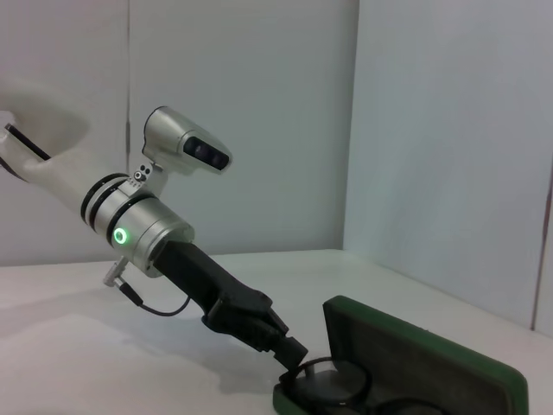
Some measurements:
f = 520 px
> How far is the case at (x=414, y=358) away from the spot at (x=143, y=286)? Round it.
40 cm
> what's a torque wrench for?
it tightens a bolt or nut to a set amount of turning force.
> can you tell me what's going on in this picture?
a robot arm with a camera mounted on it is reaching its black gripper down to a pair of dark-rimmed glasses in an open green case on a white table.
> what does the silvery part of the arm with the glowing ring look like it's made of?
smooth metal
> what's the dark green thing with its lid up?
it's an open glasses case.
